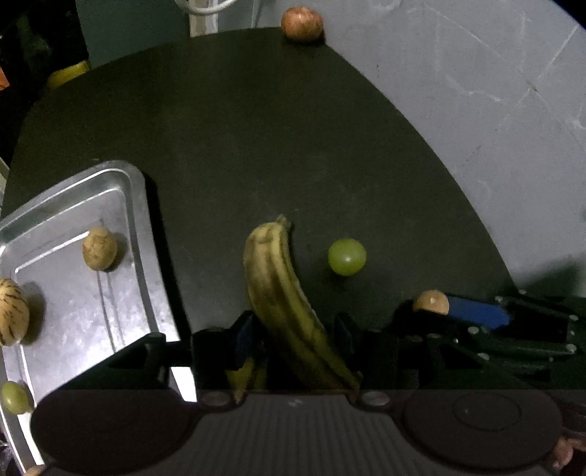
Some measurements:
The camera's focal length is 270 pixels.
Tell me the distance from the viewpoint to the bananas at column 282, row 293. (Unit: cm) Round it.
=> 15 cm
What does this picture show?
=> A black gripper reaches toward a yellow banana on a dark tabletop, with a small green round object nearby and a grey tray holding small round items on the left.
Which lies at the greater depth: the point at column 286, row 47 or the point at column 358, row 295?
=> the point at column 286, row 47
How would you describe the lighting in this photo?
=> The lighting is fairly dim and soft, leaving the dark areas with little detail.
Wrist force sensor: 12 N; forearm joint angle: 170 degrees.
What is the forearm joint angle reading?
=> 170 degrees
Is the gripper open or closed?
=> The gripper is open, with a clear gap between its fingers.
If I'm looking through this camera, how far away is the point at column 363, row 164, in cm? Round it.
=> 24 cm
